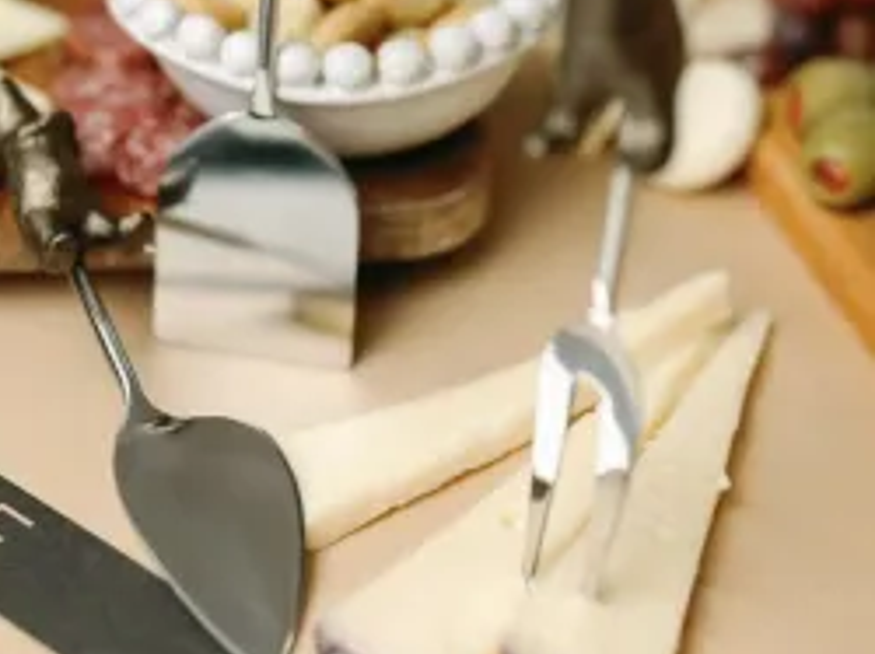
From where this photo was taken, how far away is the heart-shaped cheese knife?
0.586 m
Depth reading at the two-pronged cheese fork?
0.552 m
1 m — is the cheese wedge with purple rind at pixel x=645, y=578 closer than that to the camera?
yes
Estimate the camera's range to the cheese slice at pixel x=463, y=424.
0.596 m
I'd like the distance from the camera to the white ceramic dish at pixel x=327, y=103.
0.622 m
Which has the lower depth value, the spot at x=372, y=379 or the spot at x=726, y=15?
the spot at x=372, y=379
